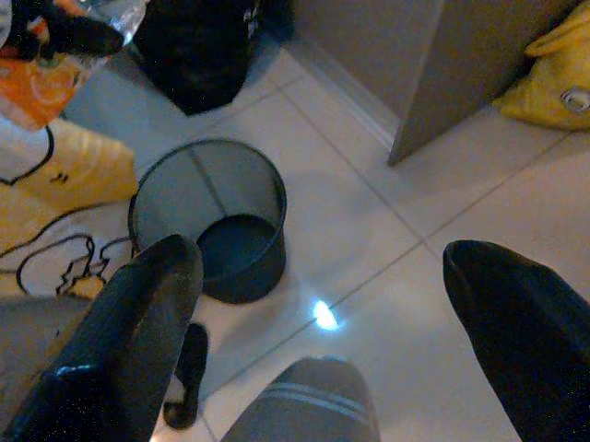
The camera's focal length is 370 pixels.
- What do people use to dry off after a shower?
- A towel.
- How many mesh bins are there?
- There is one mesh bin.
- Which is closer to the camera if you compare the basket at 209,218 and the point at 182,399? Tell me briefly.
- Going with the point at 182,399.
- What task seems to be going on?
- It looks like an orange and clear plastic item is being held near a bin, perhaps to throw it away.
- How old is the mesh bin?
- Can't tell from the photo.
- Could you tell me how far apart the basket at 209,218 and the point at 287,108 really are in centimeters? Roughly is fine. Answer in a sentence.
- They're about 37 centimetres apart.
